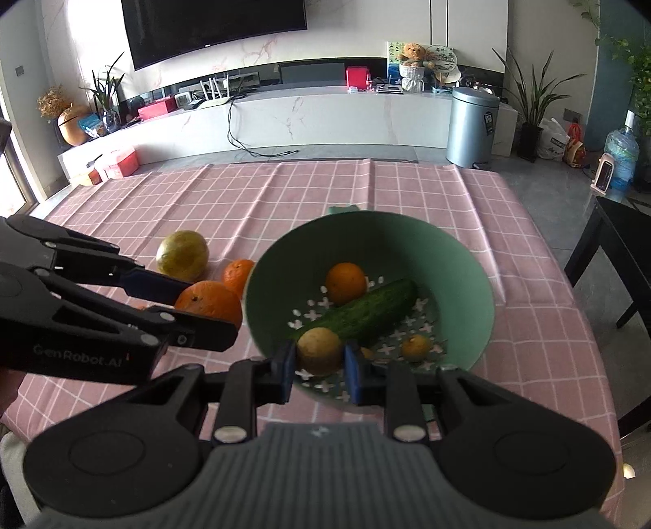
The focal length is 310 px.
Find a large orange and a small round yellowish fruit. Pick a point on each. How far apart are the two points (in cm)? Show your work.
Large orange: pixel (208, 303), depth ≈ 16.3 cm
Small round yellowish fruit: pixel (320, 350), depth ≈ 13.9 cm
Difference in the image plane ≈ 6.5 cm
Depth difference = 16.3 - 13.9 = 2.4 cm
Distance = √(difference in the image plane² + depth difference²) = √(6.5² + 2.4²) = 6.9 cm
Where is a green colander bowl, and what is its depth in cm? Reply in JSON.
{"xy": [467, 277], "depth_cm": 24.9}
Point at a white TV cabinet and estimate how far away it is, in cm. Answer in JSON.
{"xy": [284, 118], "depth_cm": 157.5}
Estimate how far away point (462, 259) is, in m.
0.255
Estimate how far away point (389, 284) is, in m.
0.295
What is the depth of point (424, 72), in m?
1.405
